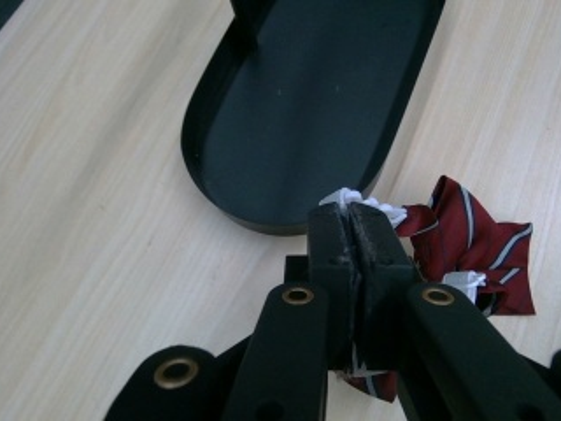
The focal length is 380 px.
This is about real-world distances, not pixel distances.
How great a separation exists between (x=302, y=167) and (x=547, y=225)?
0.587 feet

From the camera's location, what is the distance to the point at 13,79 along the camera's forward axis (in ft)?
1.202

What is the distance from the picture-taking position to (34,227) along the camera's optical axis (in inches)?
12.38

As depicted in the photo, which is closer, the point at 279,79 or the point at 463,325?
the point at 463,325

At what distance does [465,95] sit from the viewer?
0.951ft

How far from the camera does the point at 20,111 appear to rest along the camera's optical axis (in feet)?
1.161

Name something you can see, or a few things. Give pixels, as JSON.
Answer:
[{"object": "white strap", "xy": [351, 199]}, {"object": "bow tie", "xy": [470, 242]}]

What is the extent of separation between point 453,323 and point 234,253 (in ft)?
0.744

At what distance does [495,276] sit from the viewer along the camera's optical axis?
23.8 cm

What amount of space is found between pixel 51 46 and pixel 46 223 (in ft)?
0.584

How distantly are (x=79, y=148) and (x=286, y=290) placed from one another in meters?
0.315

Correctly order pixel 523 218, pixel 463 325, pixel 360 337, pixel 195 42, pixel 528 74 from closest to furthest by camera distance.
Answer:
1. pixel 463 325
2. pixel 360 337
3. pixel 523 218
4. pixel 528 74
5. pixel 195 42

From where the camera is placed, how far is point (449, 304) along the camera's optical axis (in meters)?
0.068

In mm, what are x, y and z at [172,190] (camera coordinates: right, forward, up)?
(-84, 304, 16)

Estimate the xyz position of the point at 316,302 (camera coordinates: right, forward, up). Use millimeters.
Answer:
(7, 71, -17)

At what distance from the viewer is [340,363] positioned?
3.28 inches

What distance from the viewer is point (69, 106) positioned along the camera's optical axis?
13.65 inches

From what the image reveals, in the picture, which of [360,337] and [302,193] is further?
[302,193]
